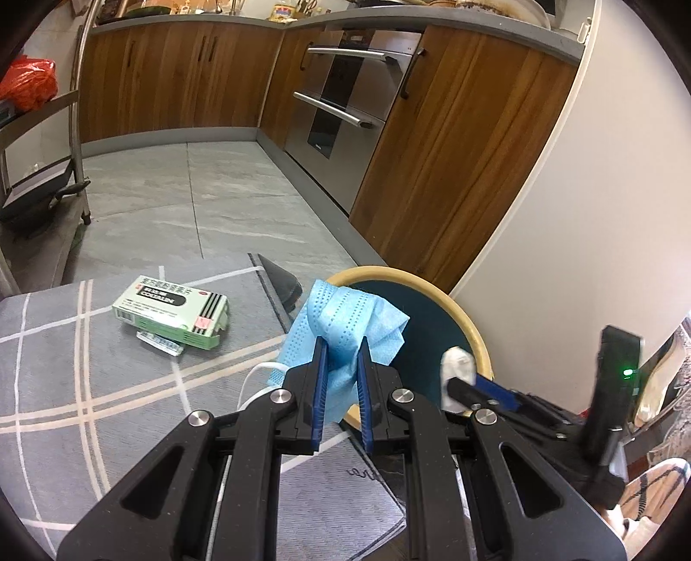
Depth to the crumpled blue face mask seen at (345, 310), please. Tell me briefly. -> Roughly 126 millimetres.
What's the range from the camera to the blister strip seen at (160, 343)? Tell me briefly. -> Maybe 227 millimetres.
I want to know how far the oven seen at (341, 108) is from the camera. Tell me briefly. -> Somewhere near 731 millimetres.
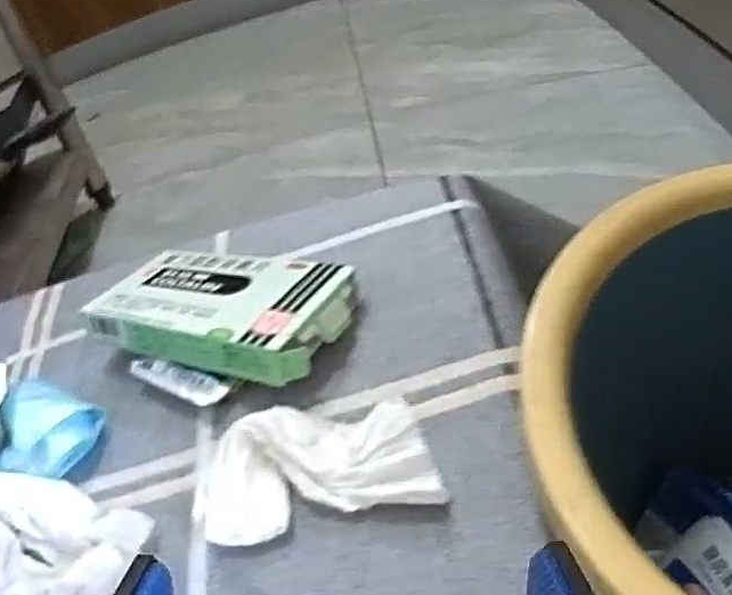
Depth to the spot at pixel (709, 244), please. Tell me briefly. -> Roughly 302 millimetres.
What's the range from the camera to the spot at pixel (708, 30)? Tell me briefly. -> Maybe 754 millimetres.
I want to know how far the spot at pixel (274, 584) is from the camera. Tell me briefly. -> Somewhere near 234 millimetres.
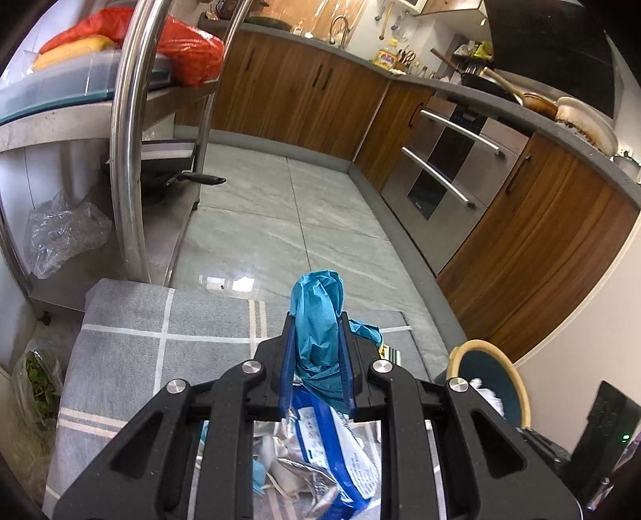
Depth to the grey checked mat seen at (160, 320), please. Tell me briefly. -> Roughly 259 millimetres.
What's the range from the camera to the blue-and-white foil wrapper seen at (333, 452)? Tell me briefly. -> Maybe 187 millimetres.
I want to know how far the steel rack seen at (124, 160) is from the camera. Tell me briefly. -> Somewhere near 176 millimetres.
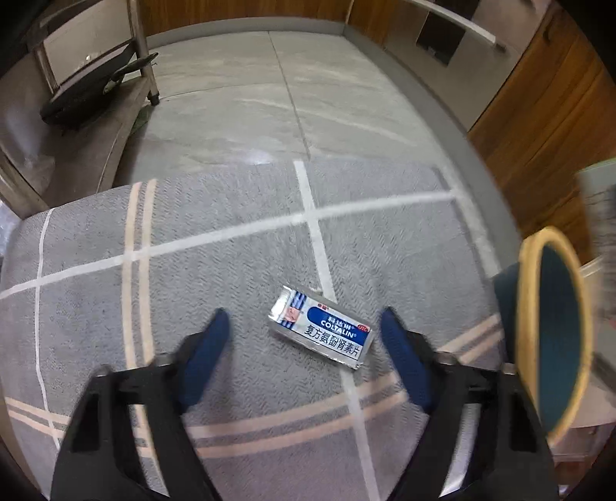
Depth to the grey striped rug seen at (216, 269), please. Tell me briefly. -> Roughly 136 millimetres.
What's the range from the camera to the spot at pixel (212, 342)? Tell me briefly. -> Maybe 95 millimetres.
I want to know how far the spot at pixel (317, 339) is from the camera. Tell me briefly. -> Somewhere near 117 millimetres.
